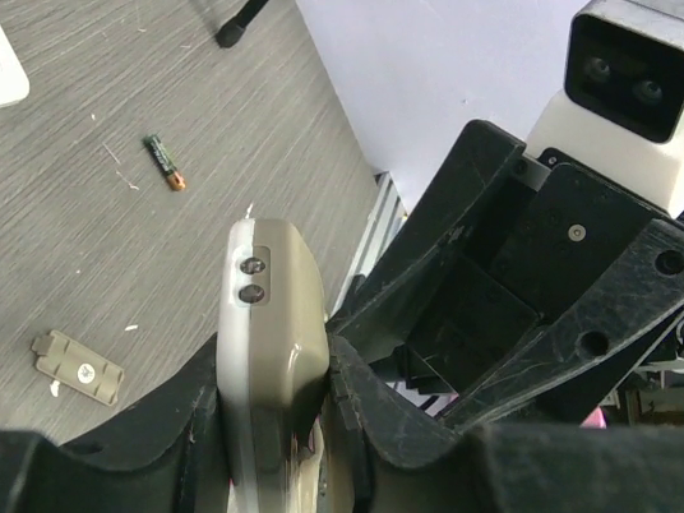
> hey which is further back, the surface at (253, 430) or the surface at (461, 158)
the surface at (461, 158)
> hey which is further back, the surface at (308, 269) or the surface at (185, 116)
the surface at (185, 116)
> hey which is further back, the surface at (8, 423) or the surface at (522, 269)
the surface at (8, 423)
> What's the camera's distance to the surface at (180, 389)?
9.5 cm
